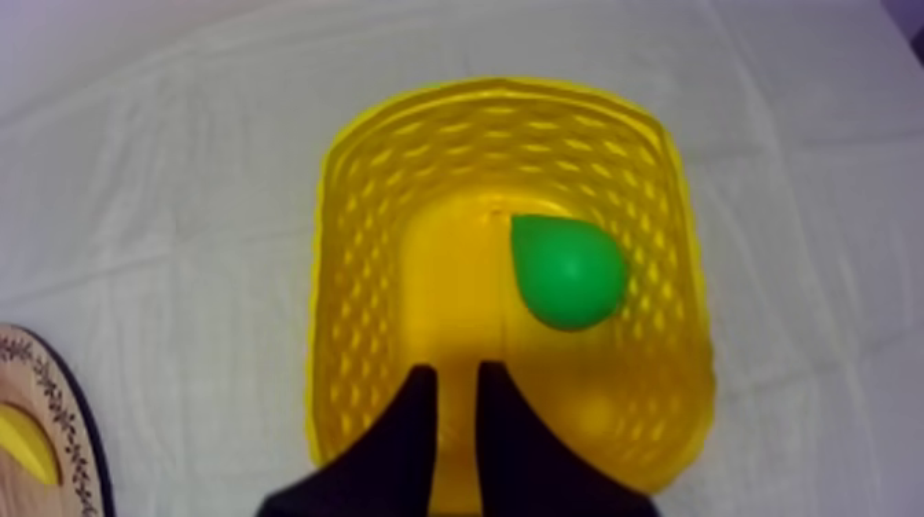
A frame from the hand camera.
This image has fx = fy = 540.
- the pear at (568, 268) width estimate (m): 0.064
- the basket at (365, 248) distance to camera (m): 0.283
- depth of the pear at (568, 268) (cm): 28.8
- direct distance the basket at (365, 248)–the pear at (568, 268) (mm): 111
